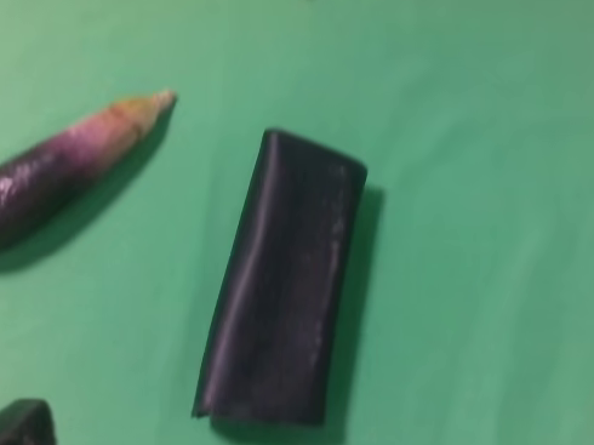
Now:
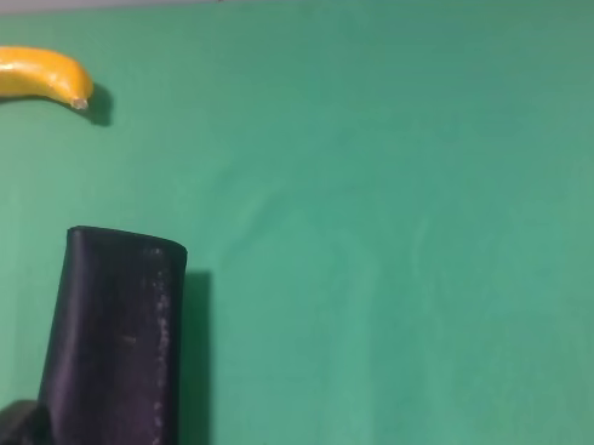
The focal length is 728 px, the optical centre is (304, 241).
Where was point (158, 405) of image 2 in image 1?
[319, 324]
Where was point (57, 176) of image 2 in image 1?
[258, 47]
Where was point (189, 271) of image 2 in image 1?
[366, 187]
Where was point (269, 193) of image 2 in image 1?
[459, 115]
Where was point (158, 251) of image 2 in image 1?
[341, 170]
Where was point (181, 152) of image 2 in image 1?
[380, 45]
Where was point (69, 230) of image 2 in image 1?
[266, 131]
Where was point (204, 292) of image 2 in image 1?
[375, 211]
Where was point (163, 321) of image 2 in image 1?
[335, 245]
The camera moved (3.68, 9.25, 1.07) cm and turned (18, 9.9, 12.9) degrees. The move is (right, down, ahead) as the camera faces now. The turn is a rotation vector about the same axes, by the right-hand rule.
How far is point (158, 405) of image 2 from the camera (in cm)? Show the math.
Same point in image 1: (319, 324)
Lens distortion: small
Without the rotation = (319, 324) rotated by (-18, -9.9, -12.9) degrees = (236, 582)
Shift in y = 582 - 405 = 177 px
Pixels from centre = 582 - 241 = 341 px
Depth = (focal length × move down - pixels from centre × move ahead) / shift = (728 × 9.25 - 341 × 1.07) / 177 = (6734 - 364.87) / 177 = 6369.13 / 177 = 36.0 cm
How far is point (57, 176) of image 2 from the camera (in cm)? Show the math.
Same point in image 1: (258, 47)
Lens distortion: small
Without the rotation = (258, 47) rotated by (-18, -9.9, -12.9) degrees = (116, 306)
Shift in y = 306 - 176 = 130 px
Pixels from centre = 306 - 241 = 65 px
Depth = (focal length × move down - pixels from centre × move ahead) / shift = (728 × 9.25 - 65 × 1.07) / 130 = (6734 - 69.55) / 130 = 6664.45 / 130 = 51.3 cm
